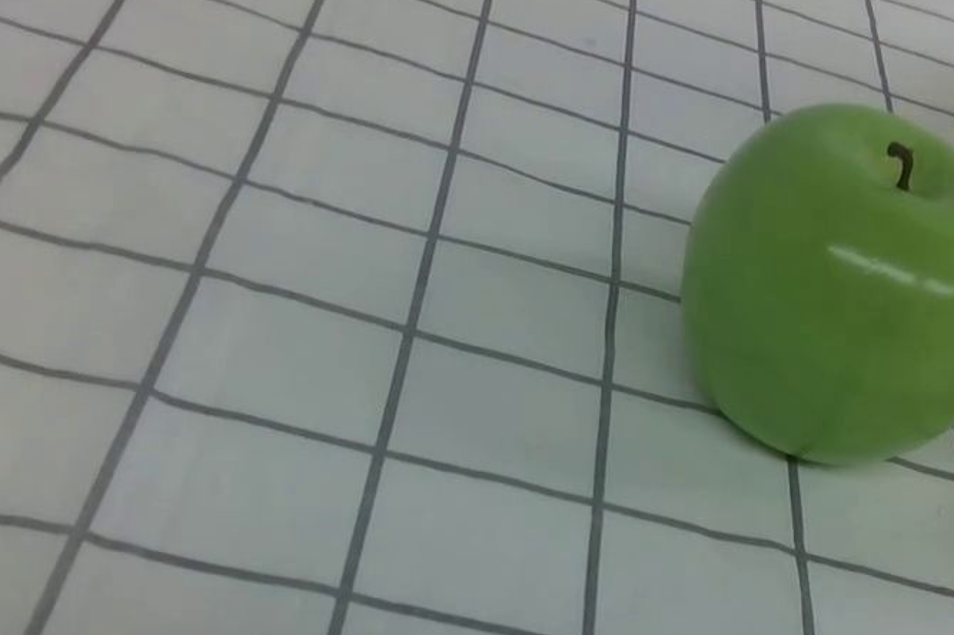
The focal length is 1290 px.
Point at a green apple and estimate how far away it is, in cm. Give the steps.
Position in the image: (857, 261)
Edges: (760, 440), (940, 139)
Span in pixels = √((940 − 760)² + (440 − 139)²) = 351 px
Real span ≈ 7.8 cm
Depth = focal length × real span ÷ span in pixels = 1290 × 7.8 ÷ 351 = 28.7 cm
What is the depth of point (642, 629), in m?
0.258
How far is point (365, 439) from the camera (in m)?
0.270
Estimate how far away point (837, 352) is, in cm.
27.1
